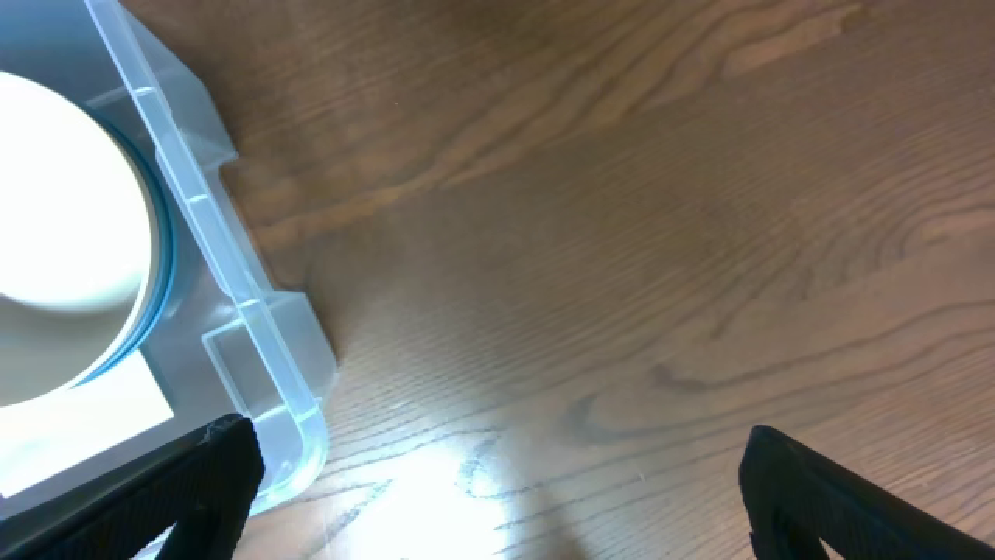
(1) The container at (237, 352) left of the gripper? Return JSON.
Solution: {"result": true}
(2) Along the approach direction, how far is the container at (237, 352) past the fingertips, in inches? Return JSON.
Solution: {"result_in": 8.6}
